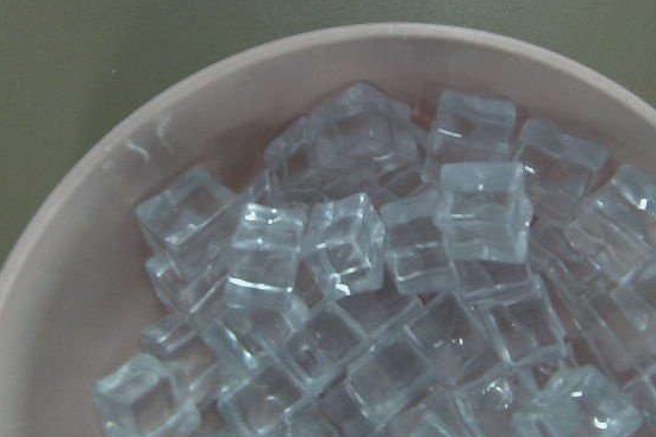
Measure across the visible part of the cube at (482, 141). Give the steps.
Physical size ≈ 2.3 cm
Endpoints: (430, 134), (511, 146)
Apparent size = √((511 - 430)² + (146 - 134)²) = 82 px
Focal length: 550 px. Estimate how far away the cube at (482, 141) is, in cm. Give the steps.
Distance from the camera = focal length · physical size / apparent size = 550 · 2.3 / 82 = 15.4 cm
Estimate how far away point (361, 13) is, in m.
0.234
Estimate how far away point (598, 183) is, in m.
0.156
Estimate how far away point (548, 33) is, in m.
0.238
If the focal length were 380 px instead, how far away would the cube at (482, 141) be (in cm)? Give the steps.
Distance from the camera = focal length · physical size / apparent size = 380 · 2.3 / 82 = 10.7 cm
